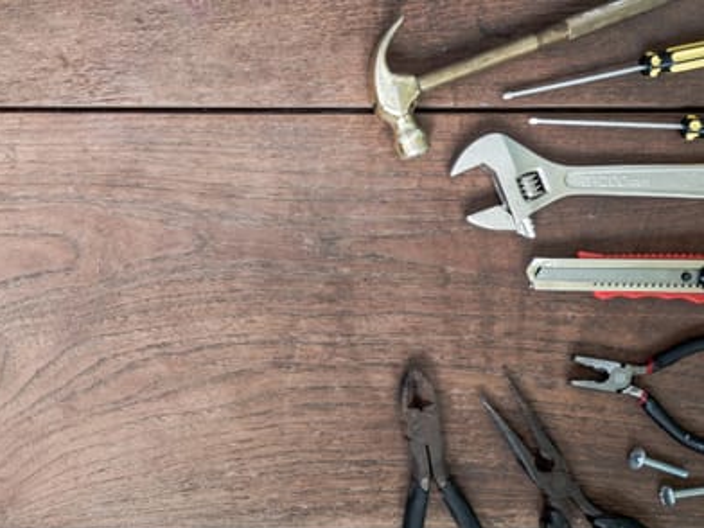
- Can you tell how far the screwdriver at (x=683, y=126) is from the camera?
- 84.9 cm.
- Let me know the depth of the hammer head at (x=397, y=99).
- 83.0 cm.
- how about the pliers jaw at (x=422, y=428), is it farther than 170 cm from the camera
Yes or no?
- No.
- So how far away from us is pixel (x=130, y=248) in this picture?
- 86.0 cm.
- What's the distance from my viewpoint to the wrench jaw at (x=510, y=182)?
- 84.4 cm.
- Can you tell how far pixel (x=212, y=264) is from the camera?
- 86.0 cm.
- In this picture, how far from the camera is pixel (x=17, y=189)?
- 85.7 cm.
